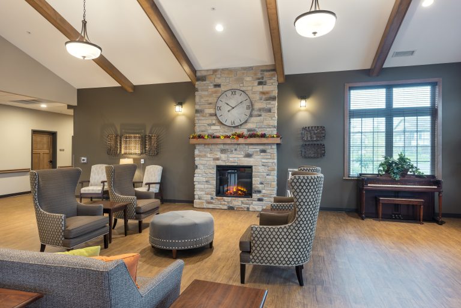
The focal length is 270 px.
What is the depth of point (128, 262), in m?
1.289
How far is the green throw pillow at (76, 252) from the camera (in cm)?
142.0
